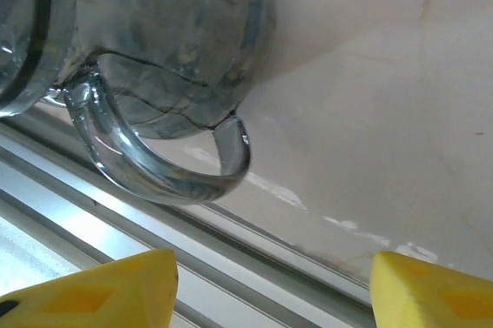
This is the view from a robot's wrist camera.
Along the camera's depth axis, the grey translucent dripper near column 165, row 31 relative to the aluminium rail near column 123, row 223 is closer.
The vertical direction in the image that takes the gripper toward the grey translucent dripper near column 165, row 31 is up.
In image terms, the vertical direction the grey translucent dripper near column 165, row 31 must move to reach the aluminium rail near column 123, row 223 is down.
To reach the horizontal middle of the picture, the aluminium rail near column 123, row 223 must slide right.
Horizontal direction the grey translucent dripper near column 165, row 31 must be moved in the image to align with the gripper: right.
